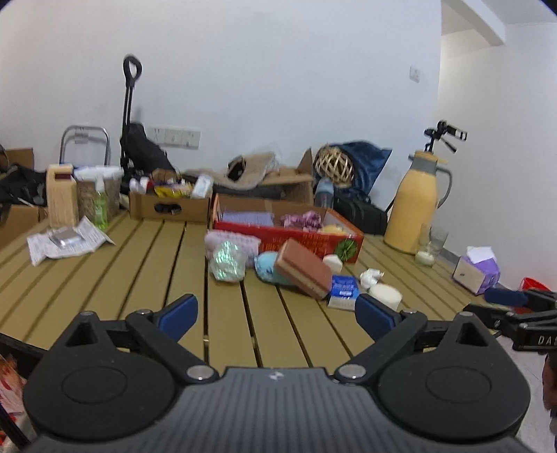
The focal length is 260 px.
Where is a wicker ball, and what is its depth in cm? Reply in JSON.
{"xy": [331, 164], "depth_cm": 116.7}
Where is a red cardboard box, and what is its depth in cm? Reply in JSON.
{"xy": [347, 246], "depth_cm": 55.5}
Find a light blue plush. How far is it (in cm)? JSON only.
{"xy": [265, 271], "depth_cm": 42.8}
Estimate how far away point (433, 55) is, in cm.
120.3
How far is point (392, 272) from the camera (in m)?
0.57
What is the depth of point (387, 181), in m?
1.43
